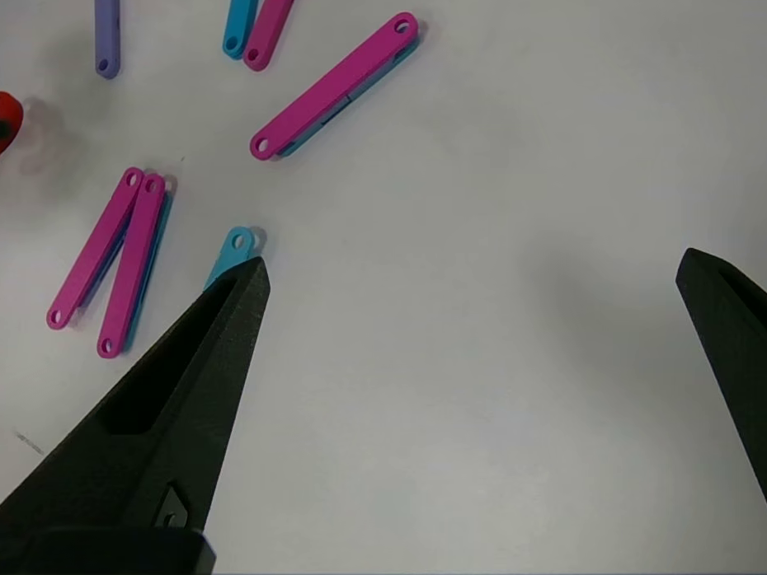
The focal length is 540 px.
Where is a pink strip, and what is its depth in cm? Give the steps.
Pixel: (151, 189)
Opposite edges: (108, 358), (156, 175)
Size in pixels = √((156 - 108)² + (358 - 175)²) = 189 px
True size ≈ 12.8 cm
Depth = focal length × true size / size in pixels = 540 × 12.8 / 189 = 36.6 cm
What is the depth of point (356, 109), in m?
0.34
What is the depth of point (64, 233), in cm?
40.7
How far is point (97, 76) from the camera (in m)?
0.43
